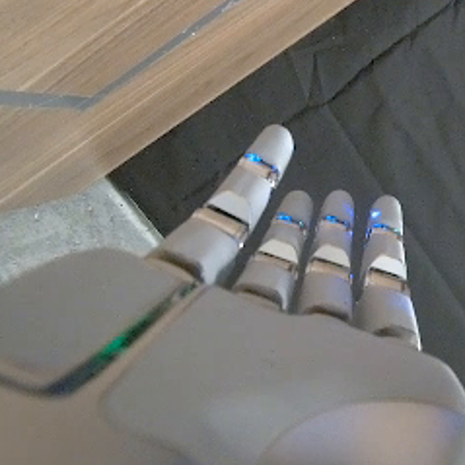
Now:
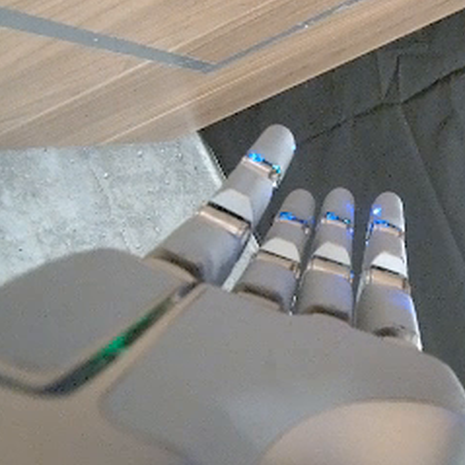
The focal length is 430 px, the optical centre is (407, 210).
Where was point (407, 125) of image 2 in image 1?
[338, 124]
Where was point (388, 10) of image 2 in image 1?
[286, 1]
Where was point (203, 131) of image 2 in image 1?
[113, 175]
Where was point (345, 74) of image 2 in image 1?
[260, 83]
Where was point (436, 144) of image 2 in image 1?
[372, 138]
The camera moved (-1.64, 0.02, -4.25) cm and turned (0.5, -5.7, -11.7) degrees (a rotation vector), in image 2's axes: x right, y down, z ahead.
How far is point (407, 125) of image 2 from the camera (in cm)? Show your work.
In image 1: (338, 124)
Lens distortion: small, but non-square pixels can throw off triangulation
Estimated depth: about 82.8 cm
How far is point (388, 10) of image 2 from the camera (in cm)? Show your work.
In image 1: (286, 1)
Lens distortion: small, but non-square pixels can throw off triangulation
Estimated depth: about 53.8 cm
